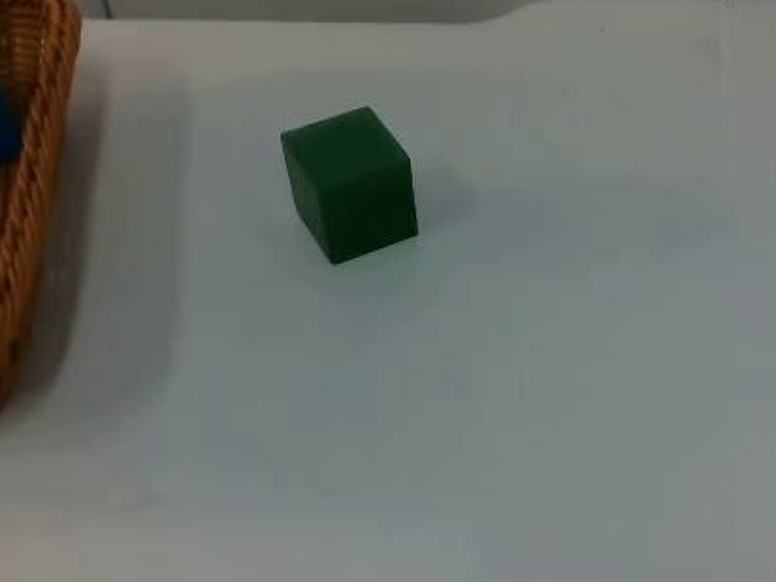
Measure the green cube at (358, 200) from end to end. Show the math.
Real size ~ 6.6 cm
Edges: (331, 119), (375, 249)
Size in the image = sqrt((375 - 331)**2 + (249 - 119)**2) = 137 px
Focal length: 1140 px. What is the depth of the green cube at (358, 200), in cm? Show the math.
Depth = focal length * real size / size in the image = 1140 * 6.6 / 137 = 54.9 cm
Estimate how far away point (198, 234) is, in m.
0.59
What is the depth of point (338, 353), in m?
0.54
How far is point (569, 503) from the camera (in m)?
0.47
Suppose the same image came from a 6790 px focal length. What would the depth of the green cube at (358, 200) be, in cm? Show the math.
Depth = focal length * real size / size in the image = 6790 * 6.6 / 137 = 327.1 cm
